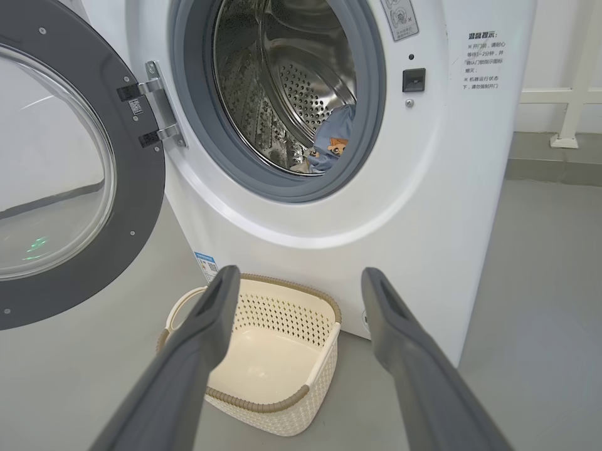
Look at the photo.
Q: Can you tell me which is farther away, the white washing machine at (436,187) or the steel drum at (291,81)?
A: That would be the steel drum.
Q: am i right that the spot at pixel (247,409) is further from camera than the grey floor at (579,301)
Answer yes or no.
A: no
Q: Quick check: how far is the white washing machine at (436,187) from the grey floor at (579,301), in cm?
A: Somewhere around 48.1 cm.
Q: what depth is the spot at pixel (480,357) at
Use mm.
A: About 515 mm from the camera.
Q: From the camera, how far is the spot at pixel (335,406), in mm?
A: That's 488 mm.
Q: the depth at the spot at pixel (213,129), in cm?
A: It's 50.6 cm away.
